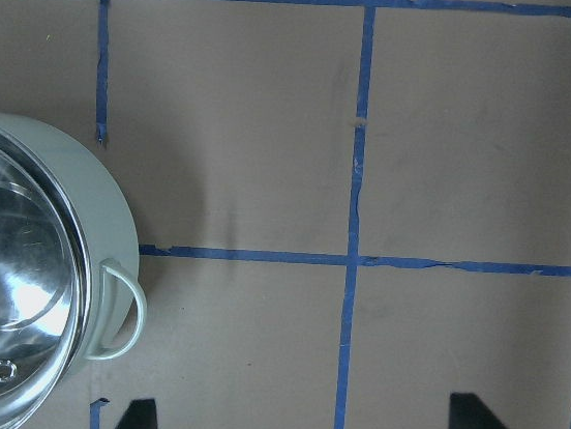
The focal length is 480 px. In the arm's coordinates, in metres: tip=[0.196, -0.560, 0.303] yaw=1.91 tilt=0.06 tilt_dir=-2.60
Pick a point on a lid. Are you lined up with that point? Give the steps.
Lid: at (5, 269)
Spot straight below the gripper: (281, 277)
Gap right in the image: about -0.247 m
Gap up in the image: about 0.017 m
Image right, in the arm's axes = (cos(yaw), sin(yaw)) = (cos(1.91), sin(1.91)) = (-0.333, 0.943)
Image up, in the arm's axes = (-sin(yaw), cos(yaw)) = (-0.943, -0.333)
Move = gap right * image right + gap up * image up = -0.247 * (-0.333, 0.943) + 0.017 * (-0.943, -0.333) = (0.066, -0.239) m
New position = tip + move = (0.196, -0.560) + (0.066, -0.239) = (0.262, -0.799) m
Distance to move = sqrt(0.066^2 + (-0.239)^2) = 0.248 m
Lined up (within 0.02 m)? 0.248 >= 0.02, so no
